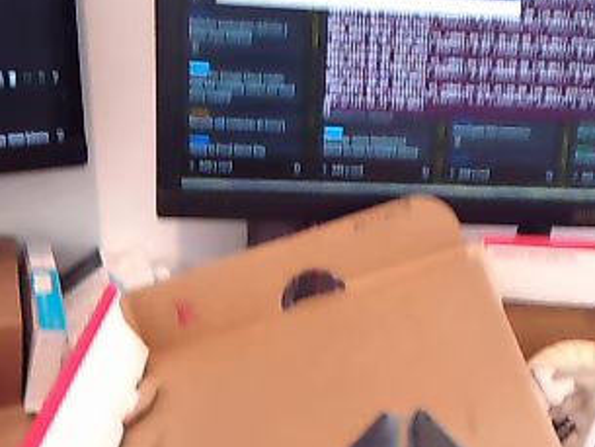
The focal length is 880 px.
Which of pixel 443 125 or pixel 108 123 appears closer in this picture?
pixel 443 125

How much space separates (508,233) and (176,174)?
0.689ft

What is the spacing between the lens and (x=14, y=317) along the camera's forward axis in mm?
528

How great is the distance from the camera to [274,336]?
49.4 centimetres

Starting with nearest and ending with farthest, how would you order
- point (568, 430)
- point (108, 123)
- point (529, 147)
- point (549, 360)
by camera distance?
point (568, 430)
point (549, 360)
point (529, 147)
point (108, 123)

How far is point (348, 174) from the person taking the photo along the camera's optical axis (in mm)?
543

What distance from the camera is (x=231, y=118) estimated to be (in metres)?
0.53

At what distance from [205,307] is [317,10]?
0.610 ft

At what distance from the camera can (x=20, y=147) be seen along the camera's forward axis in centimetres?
57.3

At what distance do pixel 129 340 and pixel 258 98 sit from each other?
160mm

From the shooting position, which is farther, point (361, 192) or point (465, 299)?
point (361, 192)

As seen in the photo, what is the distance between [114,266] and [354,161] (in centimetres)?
19.4

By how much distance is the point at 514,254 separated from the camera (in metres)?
0.51

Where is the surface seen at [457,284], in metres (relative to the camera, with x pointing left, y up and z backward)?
(-0.083, -0.031, -0.452)

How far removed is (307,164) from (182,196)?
78 millimetres

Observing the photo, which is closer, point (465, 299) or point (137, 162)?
point (465, 299)

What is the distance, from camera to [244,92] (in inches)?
20.85

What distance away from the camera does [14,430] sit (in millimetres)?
511

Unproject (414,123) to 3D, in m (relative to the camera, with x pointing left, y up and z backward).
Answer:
(-0.072, 0.061, -0.537)

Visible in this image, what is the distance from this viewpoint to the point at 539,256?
1.656 ft

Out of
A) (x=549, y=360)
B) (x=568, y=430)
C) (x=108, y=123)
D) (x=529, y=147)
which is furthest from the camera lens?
(x=108, y=123)

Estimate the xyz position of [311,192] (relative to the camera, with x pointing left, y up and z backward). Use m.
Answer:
(-0.009, 0.019, -0.544)

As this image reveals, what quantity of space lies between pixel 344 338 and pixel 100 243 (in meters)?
0.26
